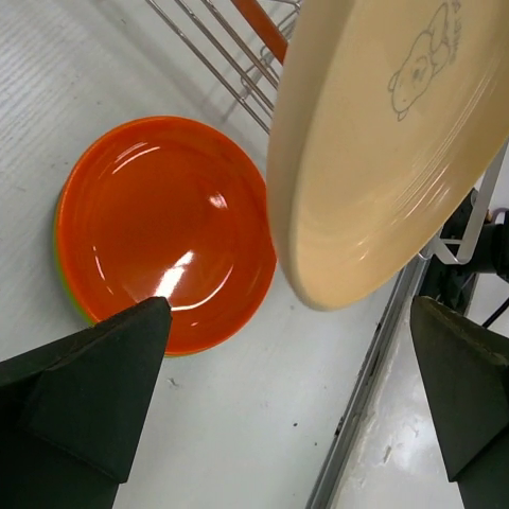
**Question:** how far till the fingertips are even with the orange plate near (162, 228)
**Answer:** 10.9 cm ahead.

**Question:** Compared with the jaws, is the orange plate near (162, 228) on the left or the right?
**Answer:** From what I can see, left.

